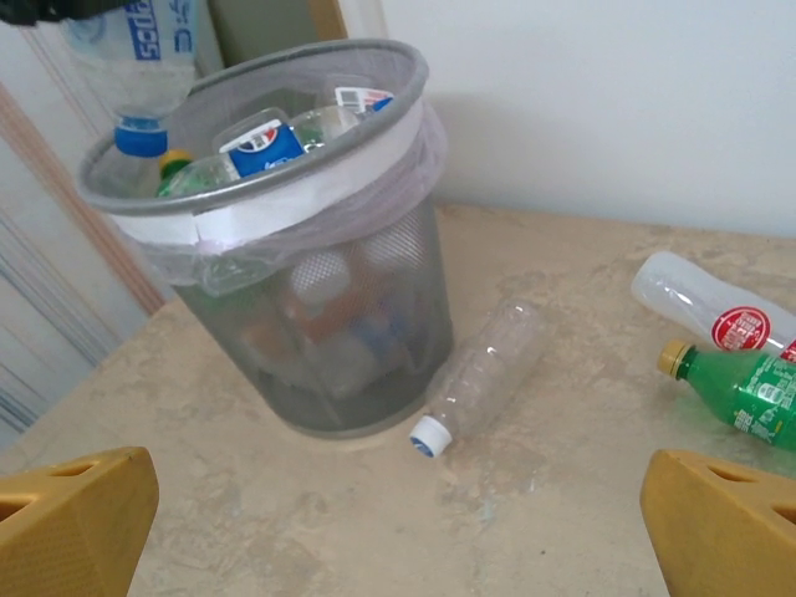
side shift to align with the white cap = 2.5 cm right
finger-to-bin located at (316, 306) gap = 25.2 cm
